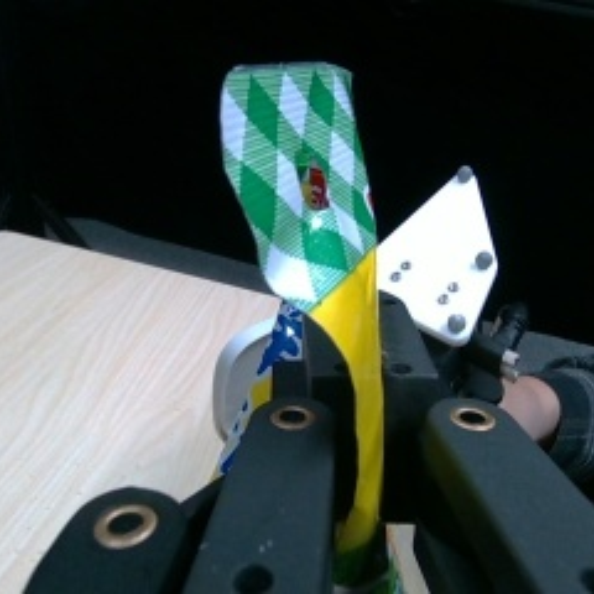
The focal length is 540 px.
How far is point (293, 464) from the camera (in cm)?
6.4
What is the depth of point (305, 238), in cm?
7.6
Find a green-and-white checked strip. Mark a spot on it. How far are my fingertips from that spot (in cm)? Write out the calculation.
Where the fingertips would meet: pixel (348, 333), depth ~ 11.4 cm
Green-and-white checked strip: pixel (295, 228), depth ~ 7.6 cm
Forward = object depth - fingertip depth = 7.6 - 11.4 = -3.8 cm
Right of the fingertips ~ -1.1 cm
Down from the fingertips ~ -1.7 cm
Straight-line distance = sqrt(forward**2 + right**2 + down**2) = sqrt((-3.8)**2 + (-1.1)**2 + (-1.7)**2) = 4.3 cm
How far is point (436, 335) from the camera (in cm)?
19.5
